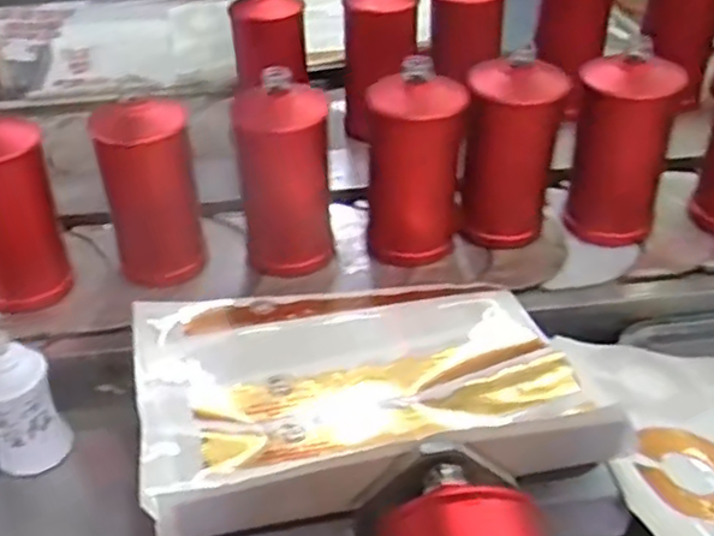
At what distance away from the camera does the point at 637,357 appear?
26.92 inches

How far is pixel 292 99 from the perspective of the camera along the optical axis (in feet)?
2.29

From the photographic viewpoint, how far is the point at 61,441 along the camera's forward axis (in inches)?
24.75

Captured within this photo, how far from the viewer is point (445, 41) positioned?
106.0 cm

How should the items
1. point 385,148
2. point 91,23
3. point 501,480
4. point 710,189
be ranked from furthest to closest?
point 91,23
point 710,189
point 385,148
point 501,480

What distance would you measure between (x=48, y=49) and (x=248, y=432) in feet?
3.17

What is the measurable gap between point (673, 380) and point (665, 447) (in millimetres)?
79

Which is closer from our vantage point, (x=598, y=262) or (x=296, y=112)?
(x=296, y=112)

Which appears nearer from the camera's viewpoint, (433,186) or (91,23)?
(433,186)

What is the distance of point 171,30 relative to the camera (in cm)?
127.8

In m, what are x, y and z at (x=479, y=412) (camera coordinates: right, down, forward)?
(0.087, 0.104, 0.582)

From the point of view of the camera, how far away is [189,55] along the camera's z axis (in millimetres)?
1268

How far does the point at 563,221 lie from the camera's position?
0.83 metres

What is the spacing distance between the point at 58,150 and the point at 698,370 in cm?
77.4

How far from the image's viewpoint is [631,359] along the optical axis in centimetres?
68.0

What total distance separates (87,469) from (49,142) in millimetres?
521

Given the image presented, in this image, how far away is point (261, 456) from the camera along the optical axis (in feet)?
1.83

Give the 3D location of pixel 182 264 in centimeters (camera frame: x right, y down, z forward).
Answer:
(-16.8, -0.3, 75.8)

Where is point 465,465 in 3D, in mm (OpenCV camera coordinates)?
(61, 112, 455)

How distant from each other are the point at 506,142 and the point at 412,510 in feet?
1.51

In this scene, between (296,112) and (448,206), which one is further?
(448,206)

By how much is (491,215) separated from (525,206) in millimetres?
36

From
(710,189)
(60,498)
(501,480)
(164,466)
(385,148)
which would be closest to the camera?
(501,480)
